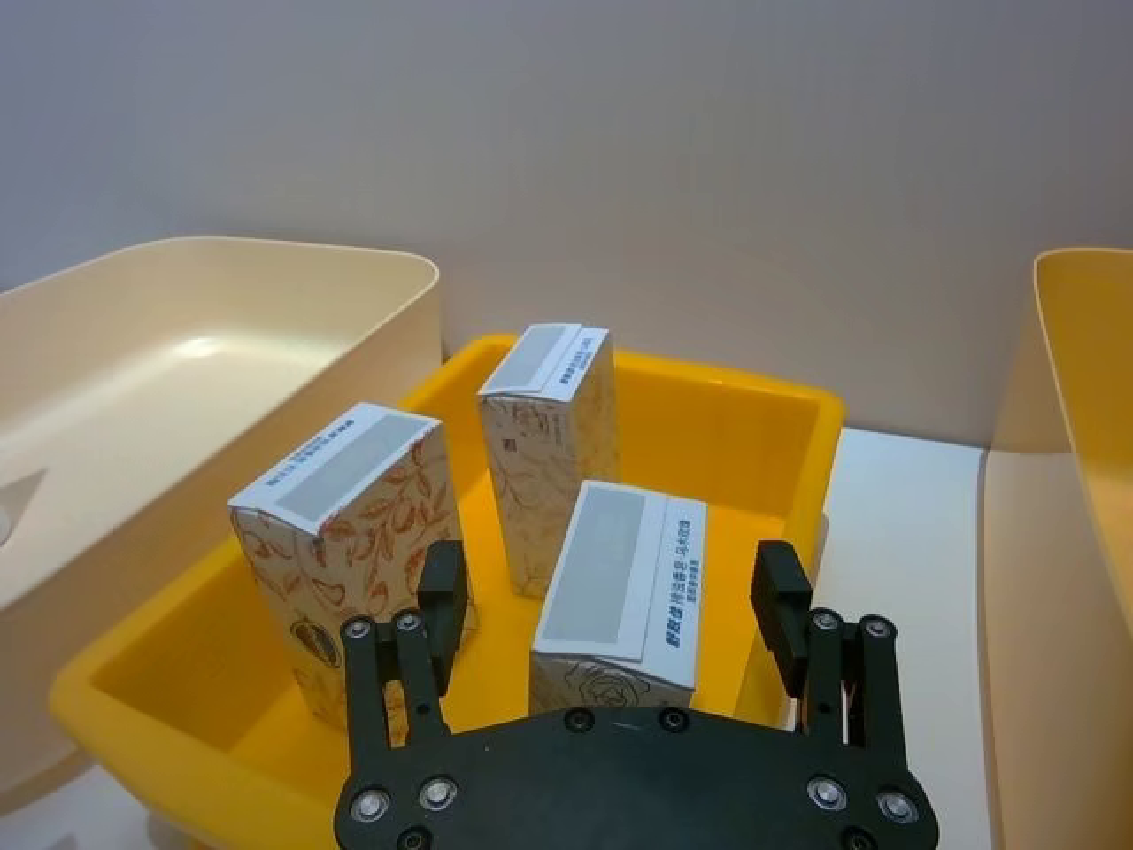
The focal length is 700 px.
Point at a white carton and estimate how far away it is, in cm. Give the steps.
Position in the image: (620, 624)
Endpoints: (547, 596), (699, 607)
Size in the image = sqrt((699 - 547)**2 + (607 - 596)**2) = 152 px
Physical size ~ 3.5 cm
Depth = focal length * physical size / size in the image = 700 * 3.5 / 152 = 16.1 cm
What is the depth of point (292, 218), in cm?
47.8
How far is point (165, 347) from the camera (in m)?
0.499
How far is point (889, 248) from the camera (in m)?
0.353
